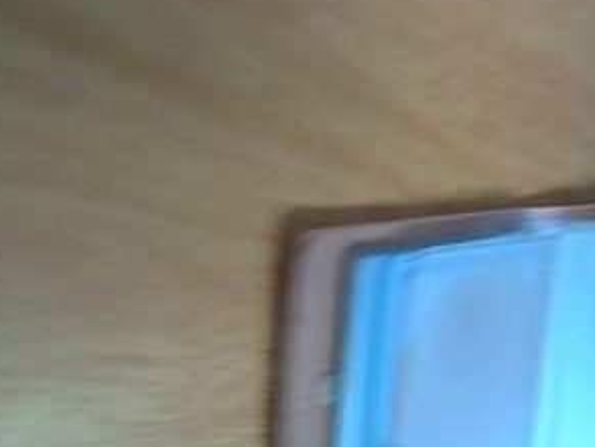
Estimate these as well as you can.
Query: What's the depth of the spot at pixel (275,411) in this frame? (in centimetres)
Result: ~16.3 cm
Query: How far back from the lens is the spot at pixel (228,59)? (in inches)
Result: ~5.6 in
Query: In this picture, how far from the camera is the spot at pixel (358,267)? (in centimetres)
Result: ~16.1 cm
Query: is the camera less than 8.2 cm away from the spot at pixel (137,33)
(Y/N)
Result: N
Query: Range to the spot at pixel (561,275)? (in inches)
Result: ~8.3 in
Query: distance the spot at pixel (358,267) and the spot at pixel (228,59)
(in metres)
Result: ~0.049 m
